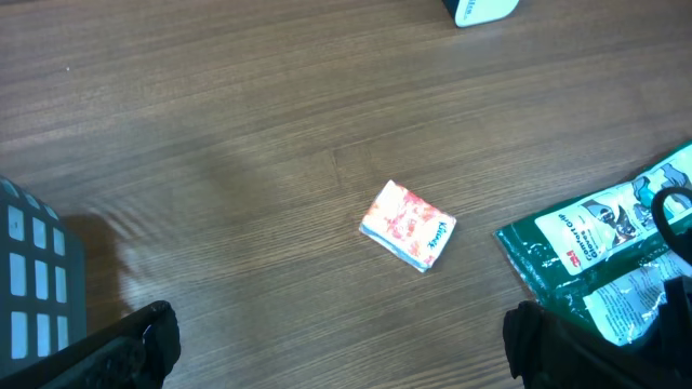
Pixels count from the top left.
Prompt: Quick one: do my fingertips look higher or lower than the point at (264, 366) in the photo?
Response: The fingertips are higher in the photo.

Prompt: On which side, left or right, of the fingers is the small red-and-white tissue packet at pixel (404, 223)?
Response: Going by the photo, right.

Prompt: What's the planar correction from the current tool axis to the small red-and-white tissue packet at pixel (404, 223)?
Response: It's 0.052 meters to the right and 0.089 meters down.

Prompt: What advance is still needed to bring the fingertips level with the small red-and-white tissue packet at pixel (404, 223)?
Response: 0.202 meters.

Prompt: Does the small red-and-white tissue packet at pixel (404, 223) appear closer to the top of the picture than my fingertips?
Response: Yes.

